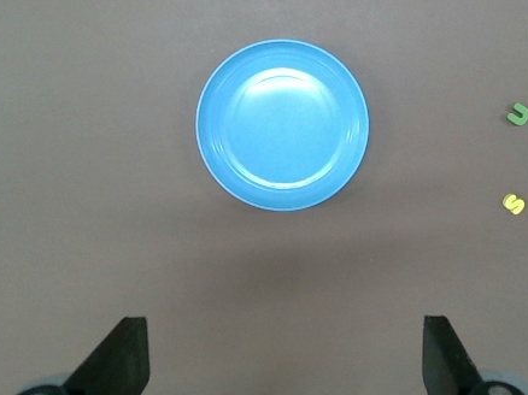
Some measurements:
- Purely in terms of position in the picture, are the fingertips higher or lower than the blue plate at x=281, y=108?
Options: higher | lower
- lower
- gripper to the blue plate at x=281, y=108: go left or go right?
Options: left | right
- left
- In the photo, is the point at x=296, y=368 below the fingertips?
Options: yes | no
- yes
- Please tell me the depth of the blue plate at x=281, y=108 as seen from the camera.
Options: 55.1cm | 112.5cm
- 55.1cm
